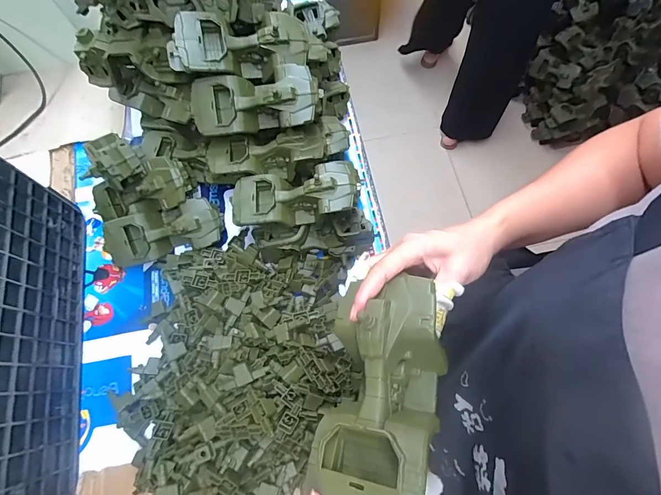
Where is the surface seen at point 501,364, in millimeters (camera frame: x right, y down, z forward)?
(118, 81, 243)

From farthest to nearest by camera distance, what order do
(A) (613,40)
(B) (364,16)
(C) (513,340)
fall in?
1. (B) (364,16)
2. (A) (613,40)
3. (C) (513,340)

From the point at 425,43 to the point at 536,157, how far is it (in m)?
0.669

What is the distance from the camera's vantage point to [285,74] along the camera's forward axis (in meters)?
0.471

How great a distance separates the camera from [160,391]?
48.4cm

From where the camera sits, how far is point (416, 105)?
1576 millimetres

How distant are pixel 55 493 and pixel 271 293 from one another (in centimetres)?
36.4

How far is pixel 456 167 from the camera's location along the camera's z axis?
4.895 ft

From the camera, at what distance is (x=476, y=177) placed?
1.504m

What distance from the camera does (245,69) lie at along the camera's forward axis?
1.702ft

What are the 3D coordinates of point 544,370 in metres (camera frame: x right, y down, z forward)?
(0.122, 0.070, 0.201)

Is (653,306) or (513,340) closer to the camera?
(653,306)

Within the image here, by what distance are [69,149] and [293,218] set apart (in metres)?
0.489

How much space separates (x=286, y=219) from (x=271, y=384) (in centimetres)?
22.3

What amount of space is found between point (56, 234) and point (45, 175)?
20.8 cm

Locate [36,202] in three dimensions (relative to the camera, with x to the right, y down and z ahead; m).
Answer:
(-0.422, -0.065, 0.504)

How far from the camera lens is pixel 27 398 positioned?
428 millimetres

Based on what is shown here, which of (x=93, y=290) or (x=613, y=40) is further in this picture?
(x=613, y=40)

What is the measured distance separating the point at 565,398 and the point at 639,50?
61.44 inches

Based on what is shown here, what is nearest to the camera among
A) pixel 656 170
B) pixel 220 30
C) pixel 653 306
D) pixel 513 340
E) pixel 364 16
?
pixel 653 306

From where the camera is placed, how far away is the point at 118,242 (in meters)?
0.543

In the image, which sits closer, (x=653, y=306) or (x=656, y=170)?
(x=653, y=306)

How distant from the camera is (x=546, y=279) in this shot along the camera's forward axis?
8.86 inches
